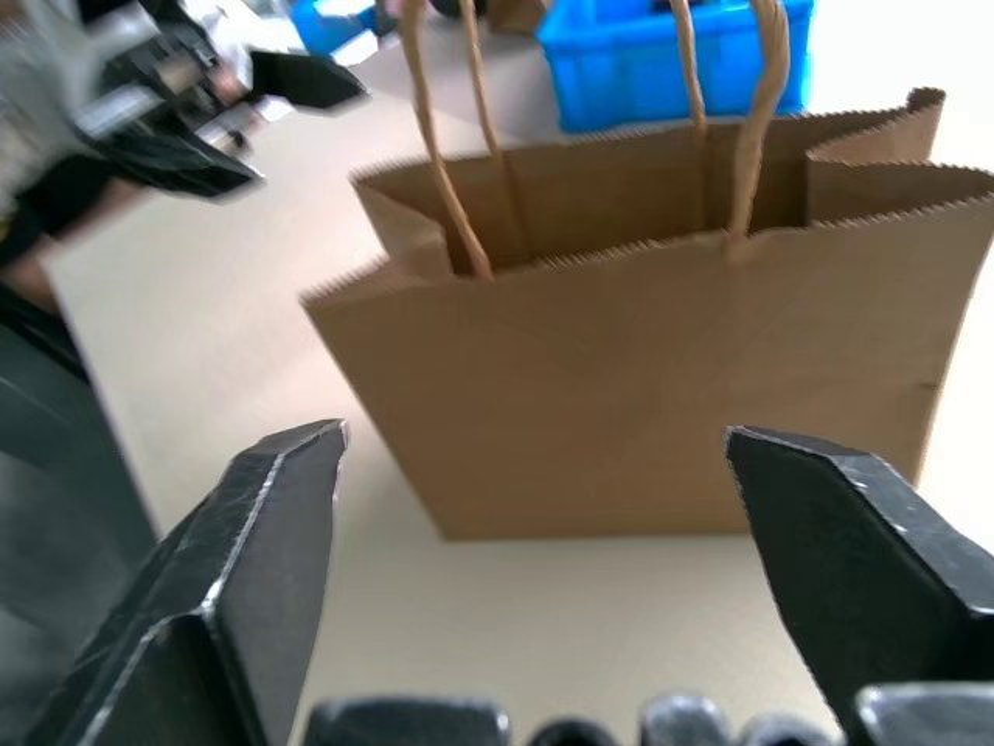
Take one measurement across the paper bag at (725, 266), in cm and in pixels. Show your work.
Actual span ~ 18.3 cm
Edge pixels: (354, 277), (982, 259)
Span in pixels = sqrt((982 - 354)**2 + (277 - 259)**2) = 628 px
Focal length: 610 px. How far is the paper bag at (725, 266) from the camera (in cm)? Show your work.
Depth = focal length * actual span / span in pixels = 610 * 18.3 / 628 = 17.8 cm
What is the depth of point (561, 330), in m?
0.20
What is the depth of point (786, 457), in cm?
8.4
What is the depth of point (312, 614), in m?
0.08
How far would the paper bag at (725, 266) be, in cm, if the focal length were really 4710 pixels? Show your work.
Depth = focal length * actual span / span in pixels = 4710 * 18.3 / 628 = 137.2 cm
